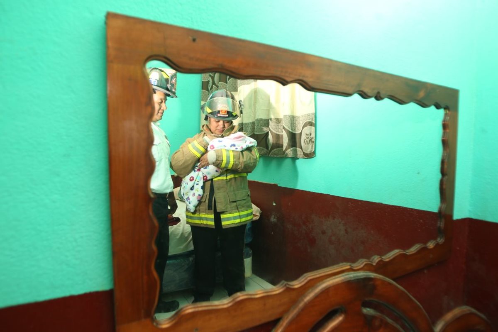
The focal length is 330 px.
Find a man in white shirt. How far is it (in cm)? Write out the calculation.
Pixel: (162, 177)
Edge pixels: (160, 69), (164, 311)
Apparent size = √((164 − 160)² + (311 − 69)²) = 242 px
Real size ≈ 179.4 cm
Distance = focal length × real size ÷ apparent size = 330 × 179.4 ÷ 242 = 244.6 cm
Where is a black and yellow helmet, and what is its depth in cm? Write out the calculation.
Pixel: (221, 106)
Edge pixels: (202, 105), (240, 107)
Apparent size = √((240 − 202)² + (107 − 105)²) = 38 px
Real size ≈ 27.7 cm
Distance = focal length × real size ÷ apparent size = 330 × 27.7 ÷ 38 = 240.6 cm
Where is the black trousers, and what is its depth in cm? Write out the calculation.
Pixel: (161, 235)
Edge pixels: (160, 298), (161, 194)
Apparent size = √((161 − 160)² + (298 − 194)²) = 104 px
Real size ≈ 77.5 cm
Distance = focal length × real size ÷ apparent size = 330 × 77.5 ÷ 104 = 245.9 cm
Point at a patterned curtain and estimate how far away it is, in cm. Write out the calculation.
Pixel: (271, 113)
Edge pixels: (205, 74), (313, 142)
Apparent size = √((313 − 205)² + (142 − 74)²) = 128 px
Real size ≈ 126.2 cm
Distance = focal length × real size ÷ apparent size = 330 × 126.2 ÷ 128 = 325.4 cm
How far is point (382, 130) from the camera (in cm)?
250.6
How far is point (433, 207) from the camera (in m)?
2.262
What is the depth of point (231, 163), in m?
2.170
